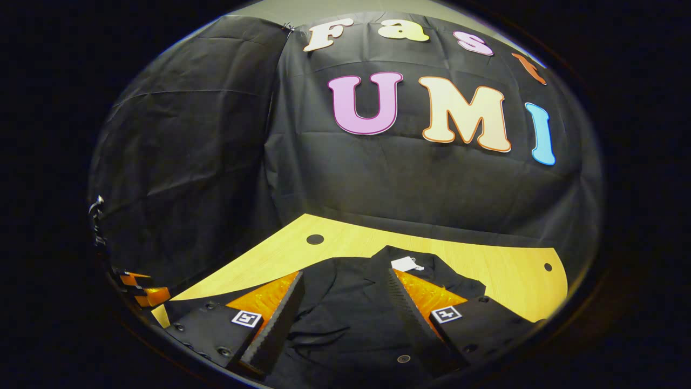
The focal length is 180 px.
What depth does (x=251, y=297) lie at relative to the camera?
0.303 ft

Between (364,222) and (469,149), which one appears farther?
(364,222)

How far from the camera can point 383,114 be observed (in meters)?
0.570

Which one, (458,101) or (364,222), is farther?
(364,222)

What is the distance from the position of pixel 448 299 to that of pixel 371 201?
669mm

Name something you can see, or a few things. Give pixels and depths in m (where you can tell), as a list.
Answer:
- pale button [402,358]
- small white neck label [406,264]: 0.407 m
- black cloth wall [421,184]: 0.620 m

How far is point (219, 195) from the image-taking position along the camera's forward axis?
638 millimetres

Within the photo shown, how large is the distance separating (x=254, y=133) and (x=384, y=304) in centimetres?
90.2

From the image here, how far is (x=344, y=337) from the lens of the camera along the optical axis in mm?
222

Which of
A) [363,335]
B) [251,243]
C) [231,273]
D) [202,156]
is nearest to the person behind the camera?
[363,335]

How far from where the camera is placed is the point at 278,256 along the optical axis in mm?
445

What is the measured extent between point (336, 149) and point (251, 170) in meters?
0.425

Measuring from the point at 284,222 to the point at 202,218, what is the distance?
0.479 meters

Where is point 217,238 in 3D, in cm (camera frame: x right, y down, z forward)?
(-56.9, 13.9, 65.6)

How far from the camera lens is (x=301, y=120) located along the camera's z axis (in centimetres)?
71.1

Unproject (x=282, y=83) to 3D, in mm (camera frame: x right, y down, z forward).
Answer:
(-311, -752, 653)

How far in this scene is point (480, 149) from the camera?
0.460 metres

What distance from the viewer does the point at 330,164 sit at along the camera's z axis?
747mm
